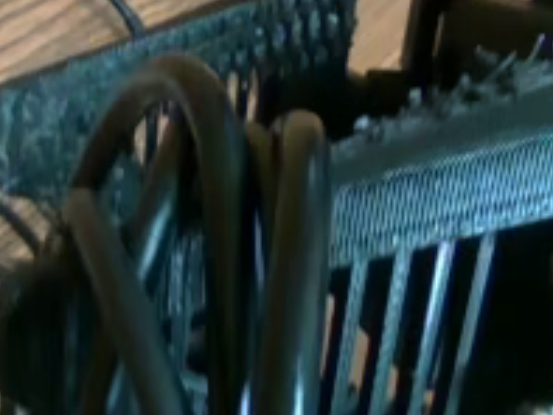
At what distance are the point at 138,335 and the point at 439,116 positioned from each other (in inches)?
1.62

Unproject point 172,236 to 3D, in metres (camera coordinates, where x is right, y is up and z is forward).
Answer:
(-0.011, -0.003, 0.099)

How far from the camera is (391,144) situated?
0.100 meters

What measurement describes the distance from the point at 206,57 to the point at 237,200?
85mm

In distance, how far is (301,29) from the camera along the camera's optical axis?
0.593 feet

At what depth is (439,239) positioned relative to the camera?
9.9 centimetres

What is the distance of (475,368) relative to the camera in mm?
110

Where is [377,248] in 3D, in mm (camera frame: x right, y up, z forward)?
(11, -5, 99)

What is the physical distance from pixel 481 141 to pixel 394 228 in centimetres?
1.3

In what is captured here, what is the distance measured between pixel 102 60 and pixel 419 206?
89 mm

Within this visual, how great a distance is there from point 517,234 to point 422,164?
0.054 ft

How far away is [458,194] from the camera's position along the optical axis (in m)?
0.097

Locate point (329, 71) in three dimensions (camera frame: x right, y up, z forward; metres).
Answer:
(0.011, 0.027, 0.185)

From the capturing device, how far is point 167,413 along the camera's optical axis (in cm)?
8.6

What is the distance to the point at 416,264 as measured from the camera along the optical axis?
0.107 meters

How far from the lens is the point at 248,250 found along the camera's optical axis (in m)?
0.093

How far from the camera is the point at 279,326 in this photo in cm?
8.1
